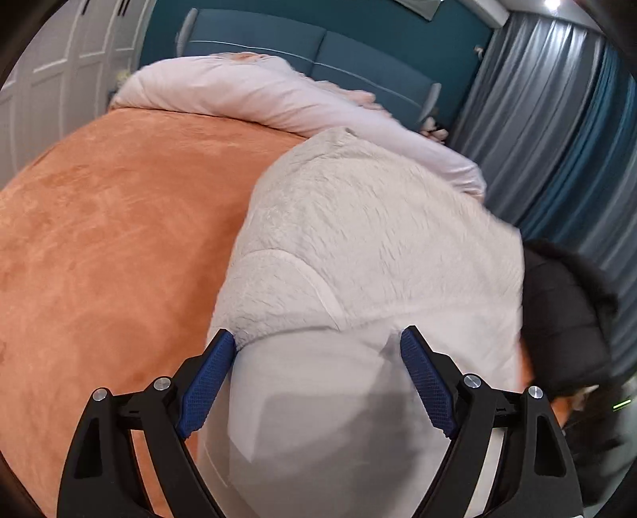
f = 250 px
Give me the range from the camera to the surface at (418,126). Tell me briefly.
In camera coordinates, the surface at (418,126) has a depth of 149.7 cm.
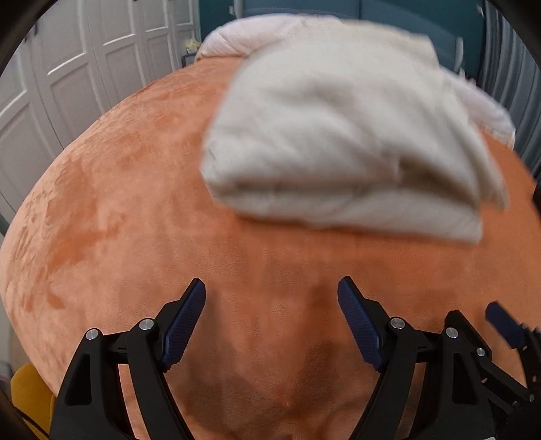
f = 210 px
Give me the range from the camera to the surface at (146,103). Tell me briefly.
In camera coordinates, the surface at (146,103) has a depth of 34.2 cm.
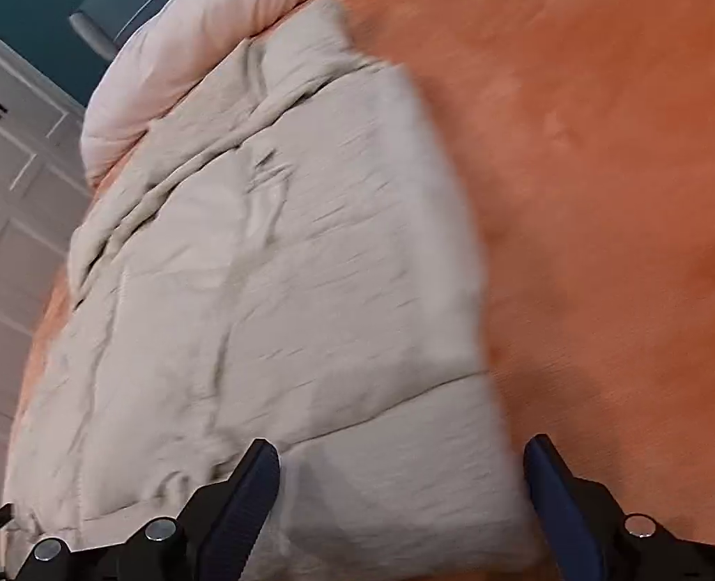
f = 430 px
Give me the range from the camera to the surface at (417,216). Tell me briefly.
In camera coordinates, the surface at (417,216) has a depth of 16.1 cm.
